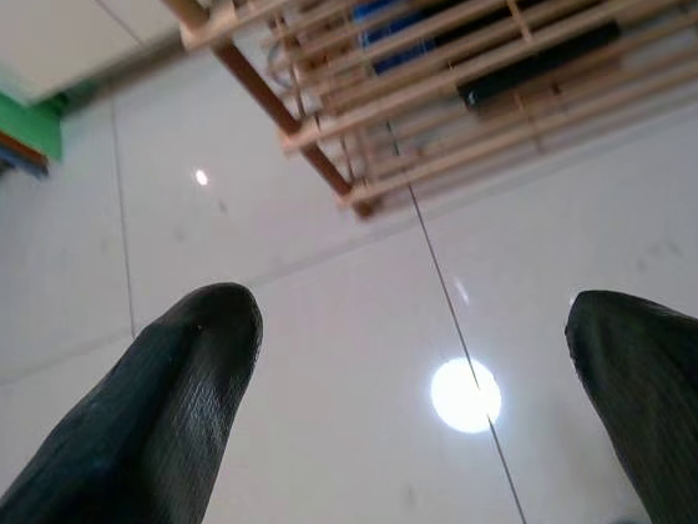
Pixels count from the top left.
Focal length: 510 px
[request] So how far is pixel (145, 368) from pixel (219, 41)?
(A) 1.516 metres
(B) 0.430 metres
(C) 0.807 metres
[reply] B
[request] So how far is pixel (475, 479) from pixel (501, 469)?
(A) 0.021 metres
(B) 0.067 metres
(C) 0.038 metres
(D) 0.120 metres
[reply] C
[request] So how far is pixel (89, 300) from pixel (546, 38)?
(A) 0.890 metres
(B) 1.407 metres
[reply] A
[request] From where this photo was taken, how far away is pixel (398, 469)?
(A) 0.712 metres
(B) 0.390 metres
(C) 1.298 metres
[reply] A
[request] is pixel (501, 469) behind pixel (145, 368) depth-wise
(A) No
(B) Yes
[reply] B
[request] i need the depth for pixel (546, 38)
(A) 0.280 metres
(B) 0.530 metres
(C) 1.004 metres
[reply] B
